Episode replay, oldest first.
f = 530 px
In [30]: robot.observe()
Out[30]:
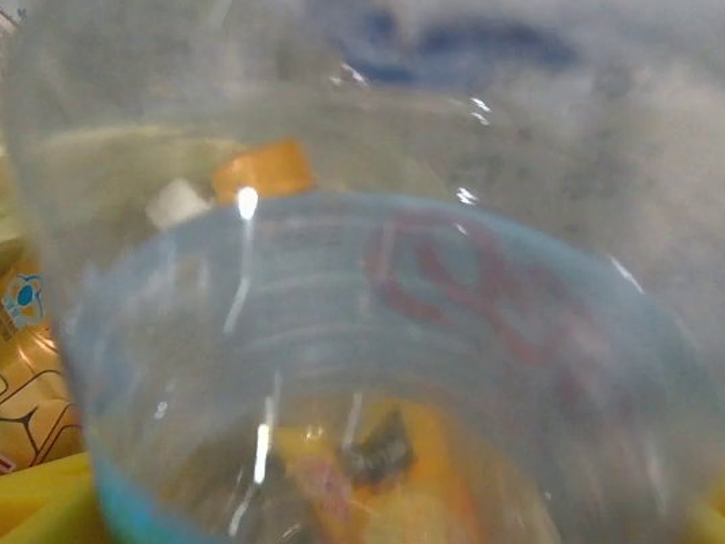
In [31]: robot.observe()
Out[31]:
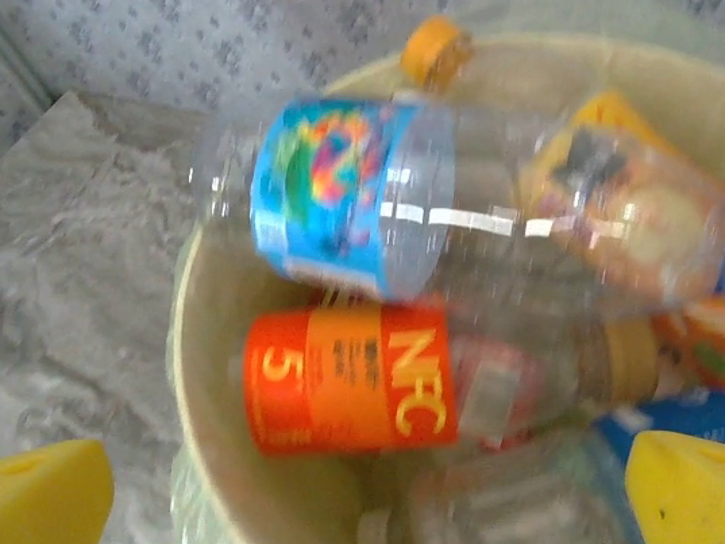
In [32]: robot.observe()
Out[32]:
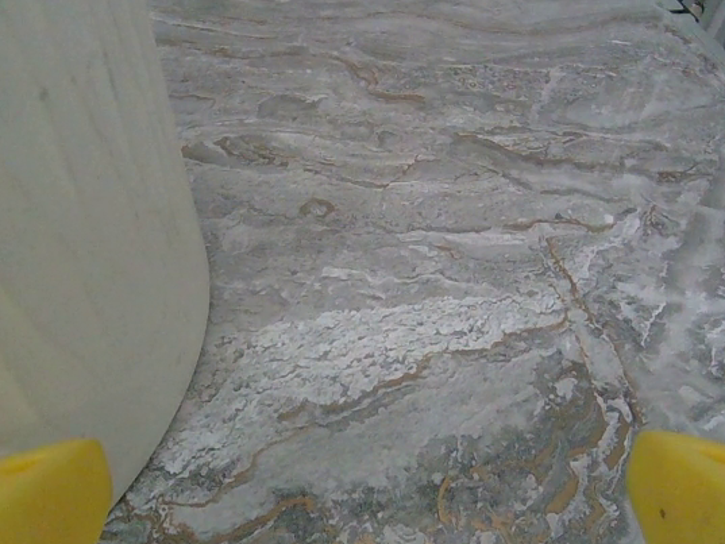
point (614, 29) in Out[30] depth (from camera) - 12.4 inches.
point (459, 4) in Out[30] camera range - 13.2 inches.
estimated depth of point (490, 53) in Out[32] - 12.1 inches.
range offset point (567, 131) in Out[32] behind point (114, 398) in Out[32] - 5.0 inches.
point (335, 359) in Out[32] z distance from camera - 7.1 inches.
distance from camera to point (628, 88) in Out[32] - 11.2 inches.
